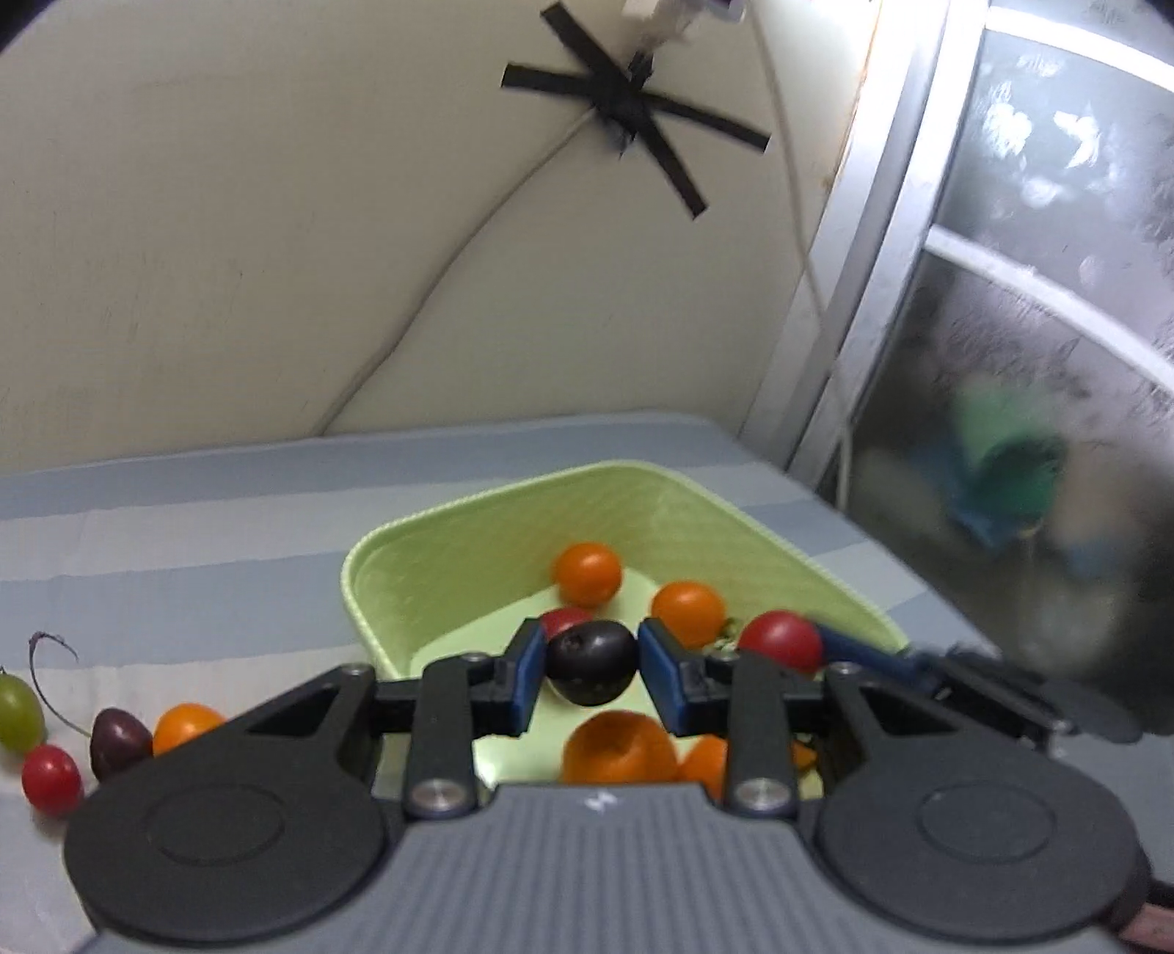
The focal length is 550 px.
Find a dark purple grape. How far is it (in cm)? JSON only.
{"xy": [592, 661], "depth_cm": 12.9}
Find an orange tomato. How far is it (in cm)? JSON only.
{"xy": [183, 723], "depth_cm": 11.5}
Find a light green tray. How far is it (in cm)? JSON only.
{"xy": [513, 529], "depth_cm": 22.6}
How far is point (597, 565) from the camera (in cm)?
23.5
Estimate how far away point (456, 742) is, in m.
0.07
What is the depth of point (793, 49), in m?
0.32
